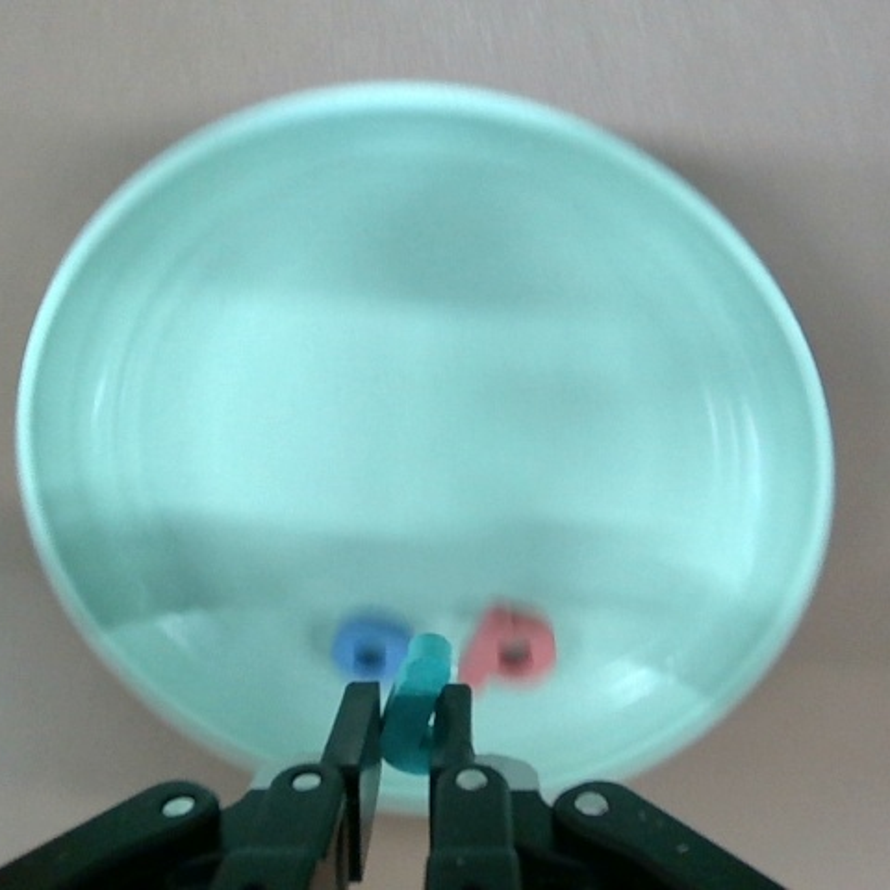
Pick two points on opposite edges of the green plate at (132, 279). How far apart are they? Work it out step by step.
Actual size ≈ 18.7 cm
Edge pixels: (17, 407), (833, 461)
Size in pixels = √((833 − 17)² + (461 − 407)²) = 818 px
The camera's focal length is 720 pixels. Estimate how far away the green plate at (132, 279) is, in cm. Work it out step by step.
Distance from the camera = focal length × actual size / size in pixels = 720 × 18.7 / 818 = 16.5 cm
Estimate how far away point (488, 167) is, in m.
0.152
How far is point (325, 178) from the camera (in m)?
0.155
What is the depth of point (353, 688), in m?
0.157
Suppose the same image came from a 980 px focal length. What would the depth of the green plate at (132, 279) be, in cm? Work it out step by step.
Distance from the camera = focal length × actual size / size in pixels = 980 × 18.7 / 818 = 22.4 cm
